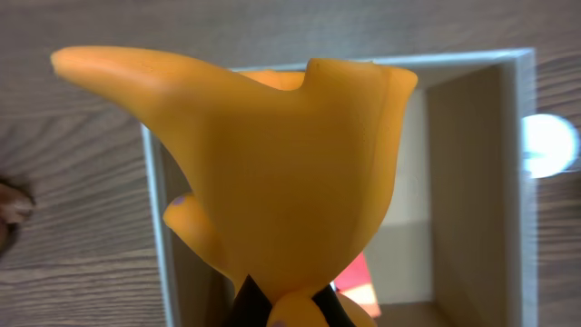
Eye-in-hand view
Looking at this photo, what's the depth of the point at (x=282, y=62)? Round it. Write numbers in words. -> Twenty-four centimetres.
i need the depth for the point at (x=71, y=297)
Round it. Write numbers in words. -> Twenty-five centimetres.
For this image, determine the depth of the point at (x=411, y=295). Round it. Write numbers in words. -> Twenty-five centimetres.
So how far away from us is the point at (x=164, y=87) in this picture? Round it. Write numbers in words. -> Six centimetres.
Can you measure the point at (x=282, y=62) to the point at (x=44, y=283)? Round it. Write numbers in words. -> Twenty-eight centimetres.
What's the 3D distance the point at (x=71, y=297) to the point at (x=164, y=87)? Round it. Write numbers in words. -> Twenty-eight centimetres.
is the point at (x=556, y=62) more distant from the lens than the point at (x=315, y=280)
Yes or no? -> Yes.
